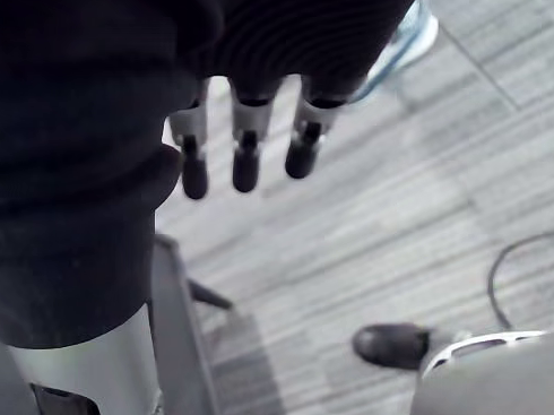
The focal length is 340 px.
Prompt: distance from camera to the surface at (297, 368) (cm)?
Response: The distance from the camera to the surface at (297, 368) is 60.2 centimetres.

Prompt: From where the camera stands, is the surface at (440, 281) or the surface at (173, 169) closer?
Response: Between the surface at (440, 281) and the surface at (173, 169), the one more in the foreground is the surface at (173, 169).

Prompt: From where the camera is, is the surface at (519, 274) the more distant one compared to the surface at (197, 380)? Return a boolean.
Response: True

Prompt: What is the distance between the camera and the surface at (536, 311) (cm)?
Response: The distance between the lens and the surface at (536, 311) is 54.1 centimetres.

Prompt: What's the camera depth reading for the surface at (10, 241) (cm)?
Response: The range from the camera to the surface at (10, 241) is 4.7 centimetres.

